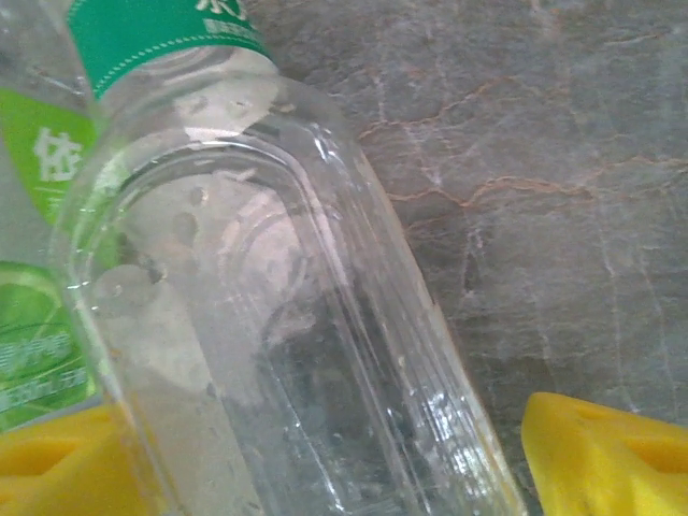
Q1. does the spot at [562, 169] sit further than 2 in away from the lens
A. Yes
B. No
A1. A

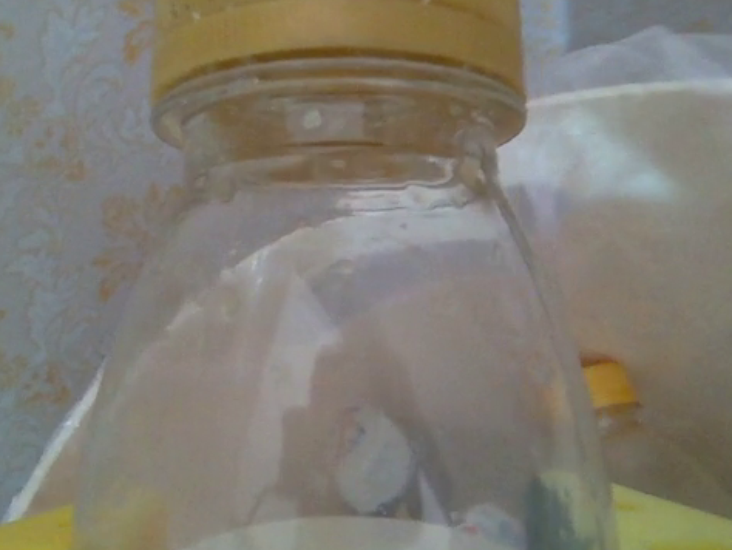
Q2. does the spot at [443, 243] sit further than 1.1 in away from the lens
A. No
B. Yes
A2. B

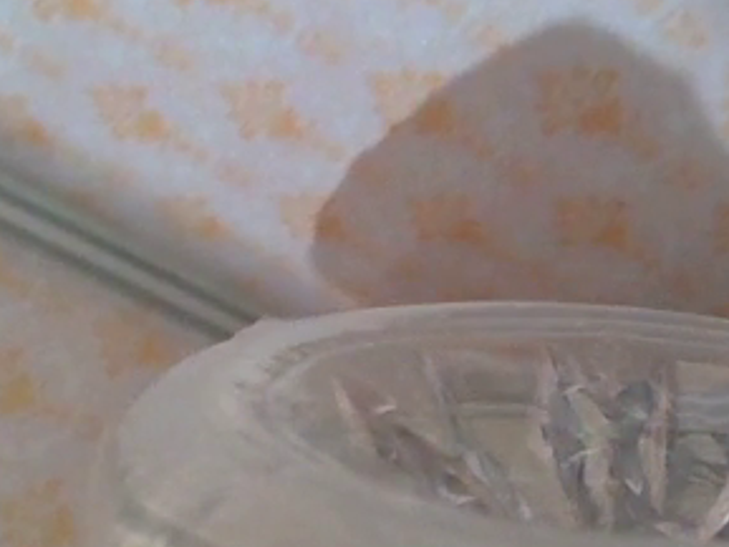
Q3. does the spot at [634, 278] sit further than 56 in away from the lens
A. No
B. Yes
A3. A

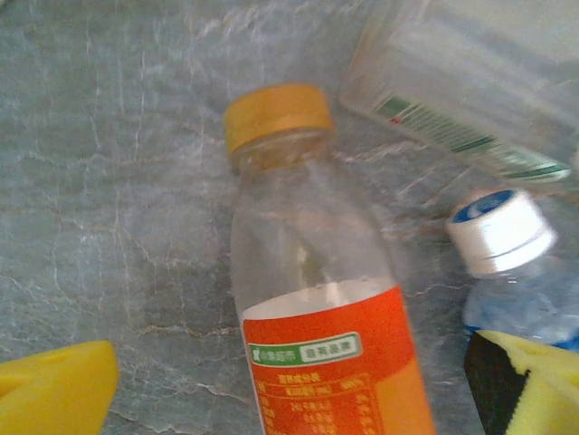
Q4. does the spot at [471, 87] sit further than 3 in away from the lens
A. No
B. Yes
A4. B

